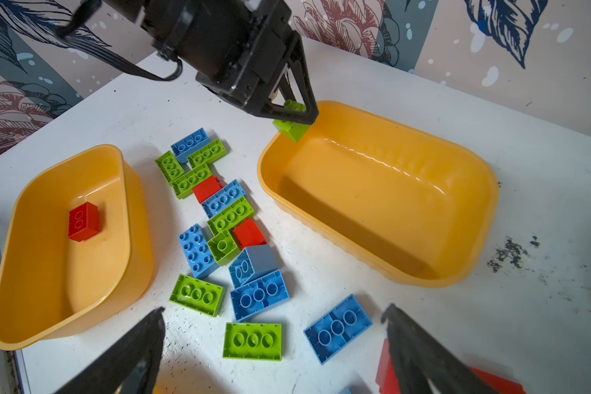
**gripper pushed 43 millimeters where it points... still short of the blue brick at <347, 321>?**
Yep

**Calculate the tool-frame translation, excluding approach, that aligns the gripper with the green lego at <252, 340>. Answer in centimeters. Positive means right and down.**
-2.5, 16.0

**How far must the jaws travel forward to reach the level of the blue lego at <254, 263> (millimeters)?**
133

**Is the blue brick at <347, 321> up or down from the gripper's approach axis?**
down

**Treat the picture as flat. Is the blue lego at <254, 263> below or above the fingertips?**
Above

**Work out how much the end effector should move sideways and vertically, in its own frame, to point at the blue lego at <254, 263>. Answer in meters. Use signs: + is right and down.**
-0.023, 0.097

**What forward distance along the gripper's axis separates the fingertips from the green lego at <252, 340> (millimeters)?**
89

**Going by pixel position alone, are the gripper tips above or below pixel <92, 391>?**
Above

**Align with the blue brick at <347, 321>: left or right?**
right

